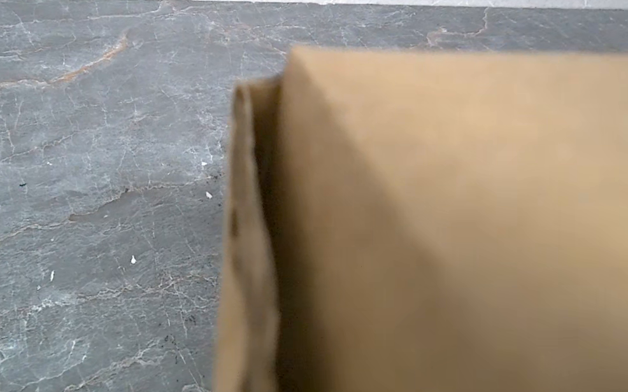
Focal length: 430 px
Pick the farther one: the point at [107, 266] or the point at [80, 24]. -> the point at [80, 24]
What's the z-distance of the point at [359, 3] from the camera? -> 42.6 centimetres
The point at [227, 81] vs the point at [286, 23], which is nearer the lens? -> the point at [227, 81]
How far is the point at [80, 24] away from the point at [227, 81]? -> 13.1 centimetres
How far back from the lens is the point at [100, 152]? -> 24.4 centimetres
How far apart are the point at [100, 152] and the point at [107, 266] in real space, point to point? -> 7.9 centimetres
